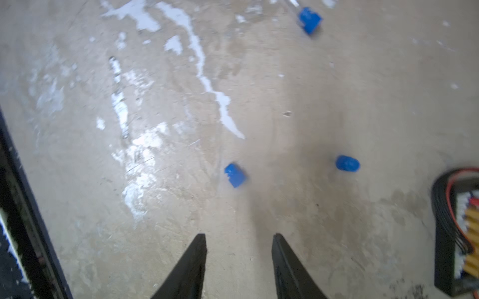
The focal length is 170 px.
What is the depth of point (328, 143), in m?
0.19
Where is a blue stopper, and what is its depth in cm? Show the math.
Position in the image: (237, 177)
Opposite edges: (228, 165), (241, 184)
Span in pixels = sqrt((241 - 228)**2 + (184 - 165)**2) = 23 px
Real span ~ 2.2 cm
Depth = focal length * real span / span in pixels = 170 * 2.2 / 23 = 16.3 cm
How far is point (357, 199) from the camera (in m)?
0.20
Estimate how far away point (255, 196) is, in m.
0.18
